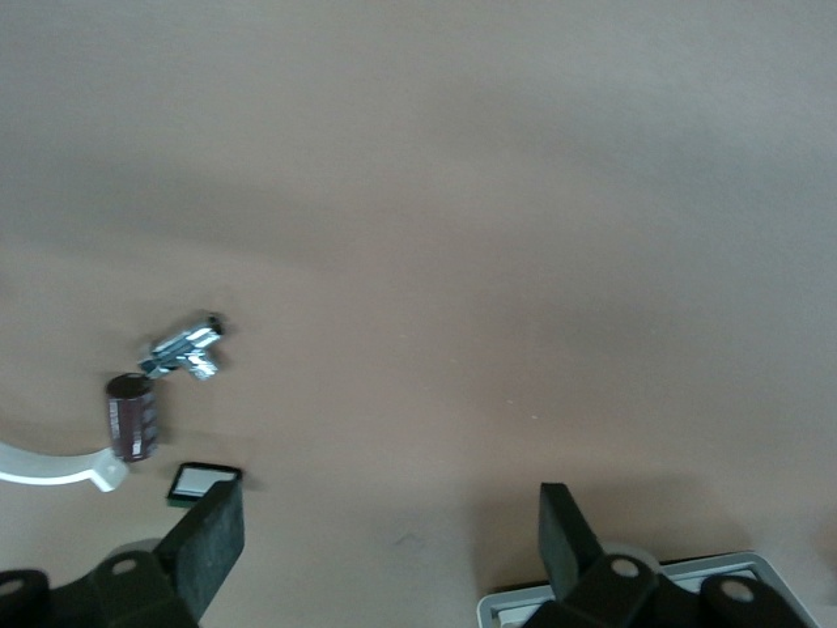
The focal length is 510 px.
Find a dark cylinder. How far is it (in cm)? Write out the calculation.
Location: (132, 416)
Opposite edges: (128, 373), (136, 461)
Apparent size = sqrt((136 - 128)^2 + (461 - 373)^2) = 88 px
Physical size: about 6.6 cm
Distance from the camera = focal length * physical size / apparent size = 510 * 6.6 / 88 = 38.2 cm
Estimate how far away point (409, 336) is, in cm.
36.1
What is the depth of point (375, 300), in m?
0.35
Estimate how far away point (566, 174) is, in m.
0.31
